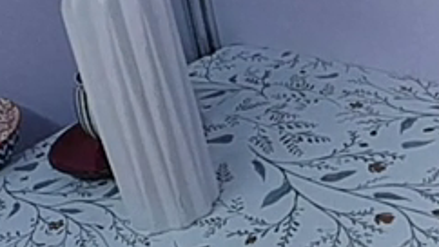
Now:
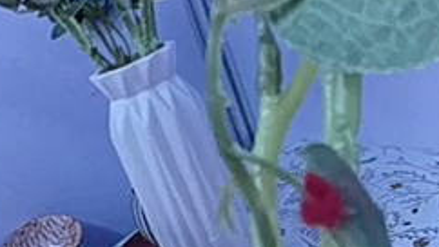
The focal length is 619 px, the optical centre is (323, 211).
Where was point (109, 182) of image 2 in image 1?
[55, 69]
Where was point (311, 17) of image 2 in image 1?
moved
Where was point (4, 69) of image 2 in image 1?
out of view
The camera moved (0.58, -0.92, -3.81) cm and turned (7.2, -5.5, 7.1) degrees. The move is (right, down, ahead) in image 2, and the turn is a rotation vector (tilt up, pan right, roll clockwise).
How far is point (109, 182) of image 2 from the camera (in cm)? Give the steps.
Match in image 1: (55, 69)
Lens distortion: too large to triangulate
Depth by eye ~ 81.3 cm
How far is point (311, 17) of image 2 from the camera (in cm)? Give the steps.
Match in image 1: it moved, so can't triangulate
Depth by eye ~ 6.5 cm
